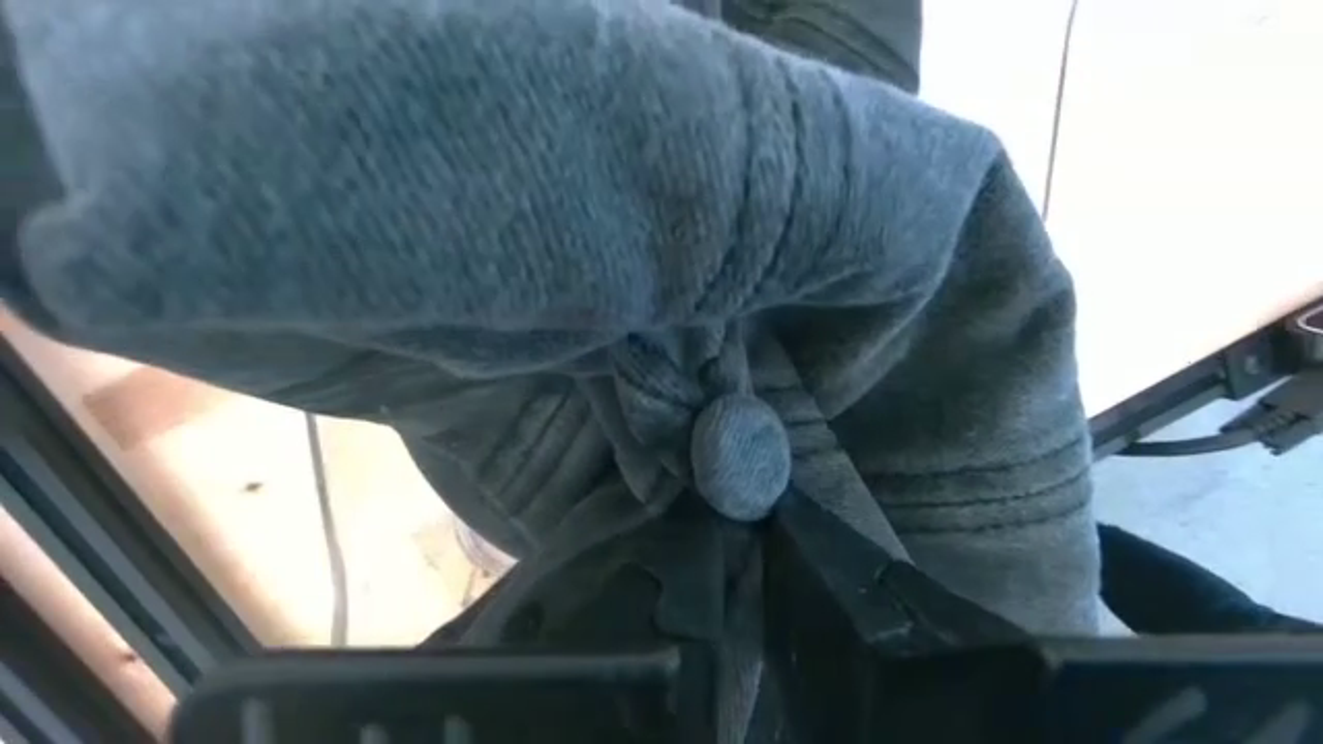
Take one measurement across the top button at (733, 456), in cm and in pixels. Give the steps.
Actual size ≈ 1.4 cm
Edge pixels: (691, 456), (788, 456)
Apparent size = 788 - 691 = 97 px
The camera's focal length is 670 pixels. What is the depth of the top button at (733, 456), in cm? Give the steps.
Distance from the camera = focal length * actual size / apparent size = 670 * 1.4 / 97 = 9.7 cm
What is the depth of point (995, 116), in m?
0.24
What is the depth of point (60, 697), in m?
0.25
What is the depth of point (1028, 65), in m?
0.23
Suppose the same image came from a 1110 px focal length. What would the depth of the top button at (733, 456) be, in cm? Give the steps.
Distance from the camera = focal length * actual size / apparent size = 1110 * 1.4 / 97 = 16.0 cm
